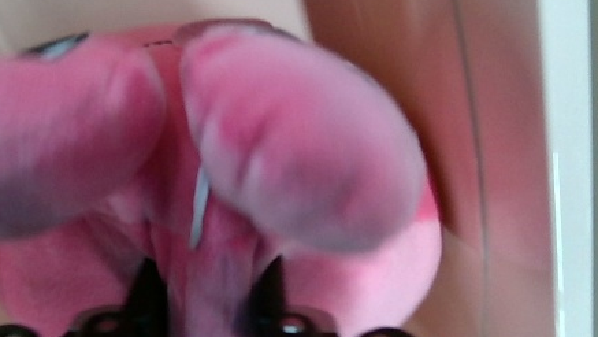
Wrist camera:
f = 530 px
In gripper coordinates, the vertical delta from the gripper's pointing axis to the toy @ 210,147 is 4.9 centimeters up.
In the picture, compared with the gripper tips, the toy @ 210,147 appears higher.
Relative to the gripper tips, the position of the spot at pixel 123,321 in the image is lower.
